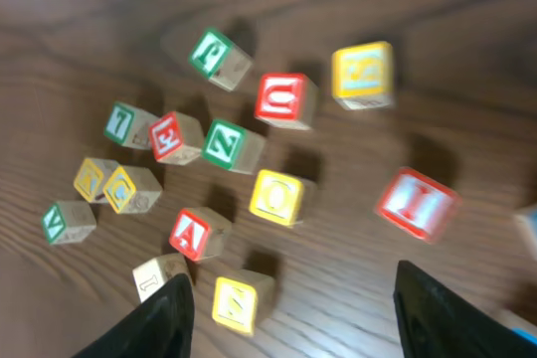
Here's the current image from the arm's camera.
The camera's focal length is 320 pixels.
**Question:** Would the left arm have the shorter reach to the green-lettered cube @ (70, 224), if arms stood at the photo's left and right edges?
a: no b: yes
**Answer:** b

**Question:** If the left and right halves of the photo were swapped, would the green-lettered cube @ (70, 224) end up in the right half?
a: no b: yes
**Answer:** b

